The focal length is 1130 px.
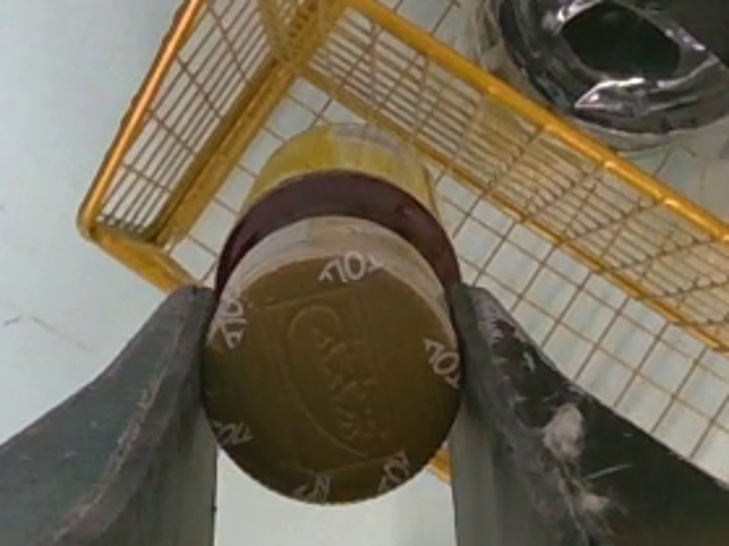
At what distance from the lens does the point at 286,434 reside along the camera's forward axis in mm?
120

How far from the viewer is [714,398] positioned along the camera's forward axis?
14.29 inches

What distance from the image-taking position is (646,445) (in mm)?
94

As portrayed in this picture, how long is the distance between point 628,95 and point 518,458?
14.6 centimetres

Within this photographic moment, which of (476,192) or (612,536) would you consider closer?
(612,536)

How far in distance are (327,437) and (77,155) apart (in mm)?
270

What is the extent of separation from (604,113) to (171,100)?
9.4cm

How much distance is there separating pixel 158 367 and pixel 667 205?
12.8 centimetres

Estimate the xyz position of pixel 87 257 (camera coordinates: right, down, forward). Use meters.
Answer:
(-0.090, -0.006, 0.367)

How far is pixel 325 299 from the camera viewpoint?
0.12 m

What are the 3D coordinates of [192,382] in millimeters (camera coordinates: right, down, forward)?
(-17, 11, 113)

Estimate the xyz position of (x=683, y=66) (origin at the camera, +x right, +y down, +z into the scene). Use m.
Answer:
(0.063, -0.041, 0.219)

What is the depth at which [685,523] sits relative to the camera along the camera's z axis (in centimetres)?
7.4

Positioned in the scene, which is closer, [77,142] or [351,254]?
[351,254]

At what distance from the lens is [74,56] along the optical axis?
0.37m

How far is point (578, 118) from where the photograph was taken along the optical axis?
0.730ft

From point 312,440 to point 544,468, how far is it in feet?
0.13

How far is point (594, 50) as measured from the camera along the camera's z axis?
0.22 m

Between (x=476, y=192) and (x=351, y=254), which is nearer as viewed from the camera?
(x=351, y=254)

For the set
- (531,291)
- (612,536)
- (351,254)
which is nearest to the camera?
(612,536)

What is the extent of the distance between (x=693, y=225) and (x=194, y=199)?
6.46 inches

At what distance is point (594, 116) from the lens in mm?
222

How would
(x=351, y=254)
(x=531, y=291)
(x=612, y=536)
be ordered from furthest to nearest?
1. (x=531, y=291)
2. (x=351, y=254)
3. (x=612, y=536)
